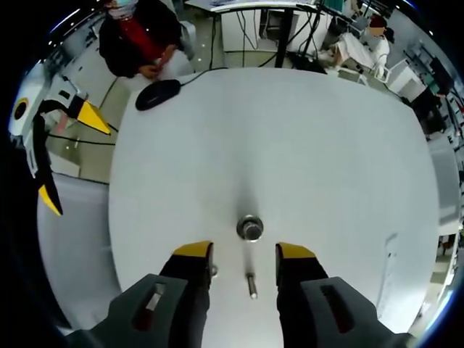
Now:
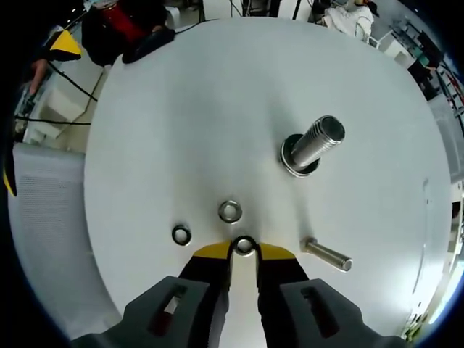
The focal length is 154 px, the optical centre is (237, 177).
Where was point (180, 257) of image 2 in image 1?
hidden
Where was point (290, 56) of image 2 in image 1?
[273, 129]
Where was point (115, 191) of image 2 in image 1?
[136, 225]
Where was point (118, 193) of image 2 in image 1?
[138, 227]
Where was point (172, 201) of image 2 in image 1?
[174, 240]
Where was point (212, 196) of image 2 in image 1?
[197, 241]
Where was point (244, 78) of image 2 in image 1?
[228, 157]
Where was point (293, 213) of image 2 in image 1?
[244, 258]
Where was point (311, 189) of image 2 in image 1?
[258, 246]
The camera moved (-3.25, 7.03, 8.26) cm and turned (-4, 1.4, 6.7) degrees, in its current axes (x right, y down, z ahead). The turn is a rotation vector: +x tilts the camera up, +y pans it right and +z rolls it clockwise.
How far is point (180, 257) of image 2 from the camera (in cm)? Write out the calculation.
Same point in image 1: hidden, so can't triangulate
Depth by eye ≈ 12.1 cm
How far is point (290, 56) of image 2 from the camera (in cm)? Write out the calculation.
Same point in image 1: (273, 129)
Lens distortion: too large to triangulate
Depth by eye ≈ 16.4 cm
